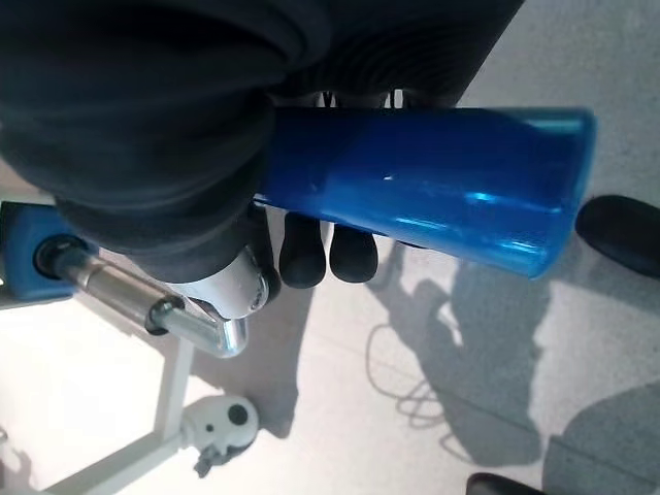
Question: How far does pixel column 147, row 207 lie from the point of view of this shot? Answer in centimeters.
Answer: 5.8 centimeters

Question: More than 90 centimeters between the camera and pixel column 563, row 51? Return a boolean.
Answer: false

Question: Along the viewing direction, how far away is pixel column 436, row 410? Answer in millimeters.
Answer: 513 millimeters

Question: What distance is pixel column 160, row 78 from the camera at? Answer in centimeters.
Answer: 4.3 centimeters

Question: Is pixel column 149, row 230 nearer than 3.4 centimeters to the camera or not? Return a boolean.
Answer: false

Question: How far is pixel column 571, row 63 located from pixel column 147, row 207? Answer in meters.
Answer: 0.557 meters

